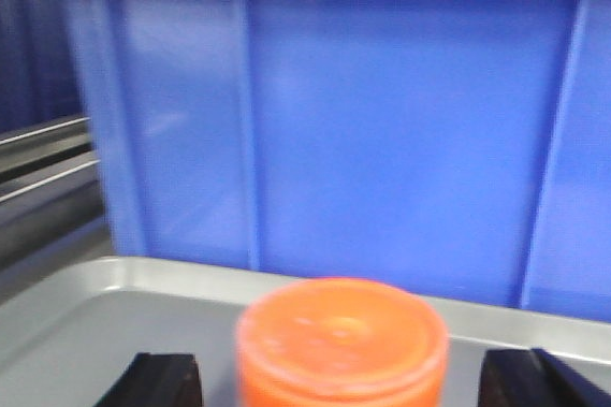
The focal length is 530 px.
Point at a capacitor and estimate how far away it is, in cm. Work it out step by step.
Location: (340, 376)
Endpoints: (241, 396), (439, 396)
Size in the image = 439 - 241 = 198 px
Physical size: about 4.1 cm
Depth = focal length * physical size / size in the image = 530 * 4.1 / 198 = 11.0 cm
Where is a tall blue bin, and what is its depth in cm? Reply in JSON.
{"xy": [397, 141], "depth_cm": 24.2}
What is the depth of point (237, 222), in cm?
27.6
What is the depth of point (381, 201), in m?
0.26
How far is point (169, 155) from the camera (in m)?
0.27
